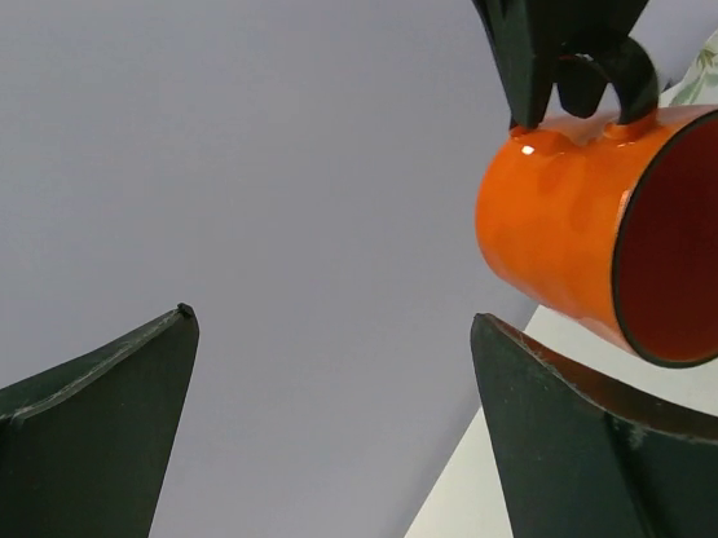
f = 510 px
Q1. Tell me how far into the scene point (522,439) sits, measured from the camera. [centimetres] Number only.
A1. 10.6

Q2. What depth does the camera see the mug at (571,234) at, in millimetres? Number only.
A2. 169

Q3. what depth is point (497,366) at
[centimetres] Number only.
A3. 12.4

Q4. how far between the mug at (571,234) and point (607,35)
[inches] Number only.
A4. 2.4

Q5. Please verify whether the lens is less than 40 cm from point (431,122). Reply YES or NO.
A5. NO

